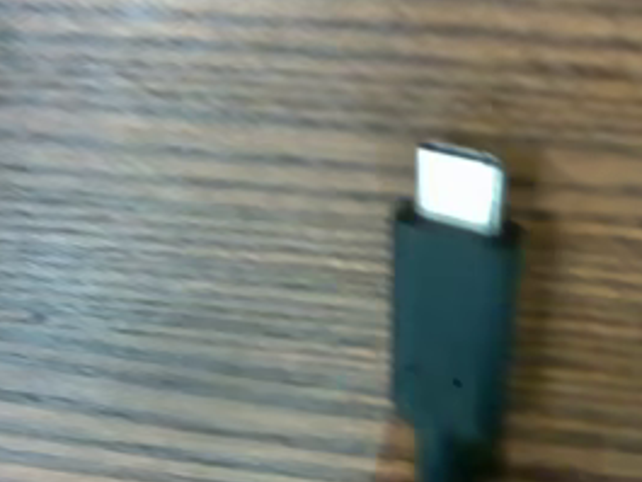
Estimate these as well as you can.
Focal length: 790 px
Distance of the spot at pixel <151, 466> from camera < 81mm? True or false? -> false
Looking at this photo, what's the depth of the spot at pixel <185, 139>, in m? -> 0.081m
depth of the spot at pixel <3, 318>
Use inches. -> 3.9in
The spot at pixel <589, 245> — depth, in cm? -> 7.3cm
